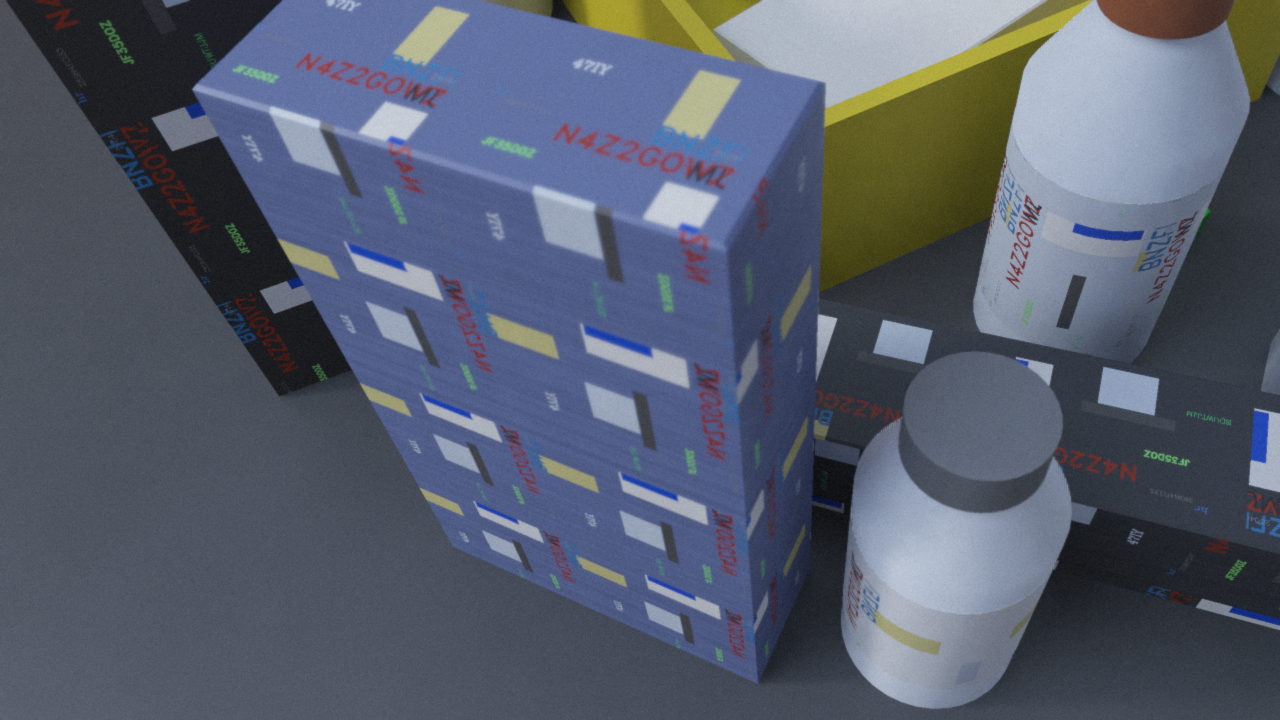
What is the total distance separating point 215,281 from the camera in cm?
32.2

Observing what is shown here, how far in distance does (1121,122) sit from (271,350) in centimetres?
25.8

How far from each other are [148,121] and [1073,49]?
23.3 centimetres

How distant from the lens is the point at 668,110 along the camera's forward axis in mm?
167

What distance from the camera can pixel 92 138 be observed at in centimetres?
46.3

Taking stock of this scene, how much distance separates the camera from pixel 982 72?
1.055 ft

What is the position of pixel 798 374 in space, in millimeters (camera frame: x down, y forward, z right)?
(3, 216, 32)

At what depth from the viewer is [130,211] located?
0.433 m

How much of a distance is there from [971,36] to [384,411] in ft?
0.828

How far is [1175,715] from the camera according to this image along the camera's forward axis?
27.7cm

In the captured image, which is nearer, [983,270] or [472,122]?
[472,122]

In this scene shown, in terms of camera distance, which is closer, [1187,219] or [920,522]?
[920,522]

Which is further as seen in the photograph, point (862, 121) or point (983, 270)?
point (983, 270)

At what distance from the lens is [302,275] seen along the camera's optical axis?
22.4 centimetres

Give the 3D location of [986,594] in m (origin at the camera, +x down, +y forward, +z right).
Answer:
(0.049, 0.225, 0.072)

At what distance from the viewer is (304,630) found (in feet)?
1.045

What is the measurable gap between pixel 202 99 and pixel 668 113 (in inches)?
3.23

